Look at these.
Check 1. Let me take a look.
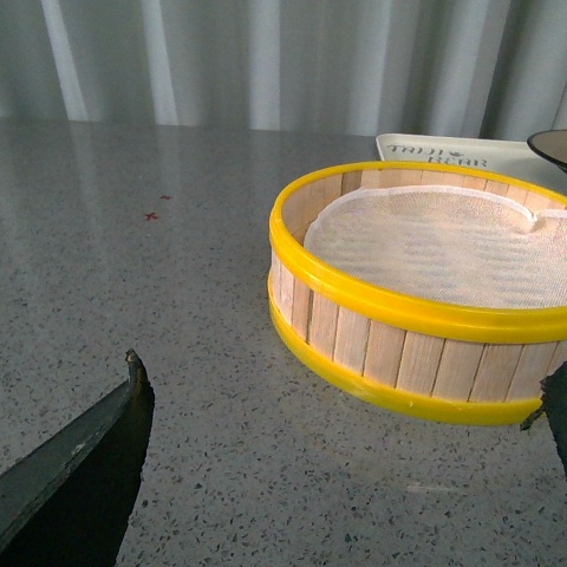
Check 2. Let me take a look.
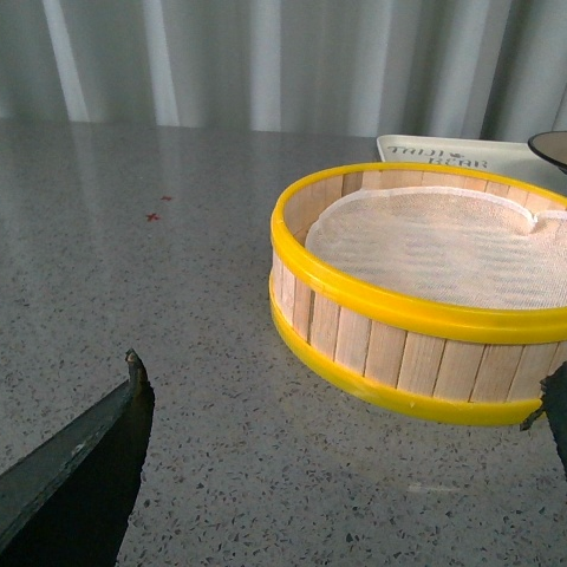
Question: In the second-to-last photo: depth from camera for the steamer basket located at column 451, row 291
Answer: 29 cm.

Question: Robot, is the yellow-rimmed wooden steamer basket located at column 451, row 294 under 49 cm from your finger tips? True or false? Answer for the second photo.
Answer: True.

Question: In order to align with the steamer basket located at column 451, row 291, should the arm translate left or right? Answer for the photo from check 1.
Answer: For the steamer basket located at column 451, row 291, it's right.

